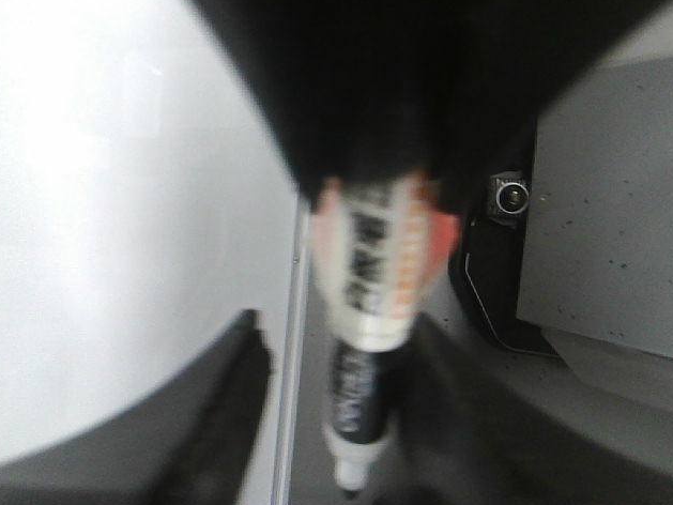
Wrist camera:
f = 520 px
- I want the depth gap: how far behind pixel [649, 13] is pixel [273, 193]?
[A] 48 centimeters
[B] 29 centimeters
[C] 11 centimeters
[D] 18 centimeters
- B
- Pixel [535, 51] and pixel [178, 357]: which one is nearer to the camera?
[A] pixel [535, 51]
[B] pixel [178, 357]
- A
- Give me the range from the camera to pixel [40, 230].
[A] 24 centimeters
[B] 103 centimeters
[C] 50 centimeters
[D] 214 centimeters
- A
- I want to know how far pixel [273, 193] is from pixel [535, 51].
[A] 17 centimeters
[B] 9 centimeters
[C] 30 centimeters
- C
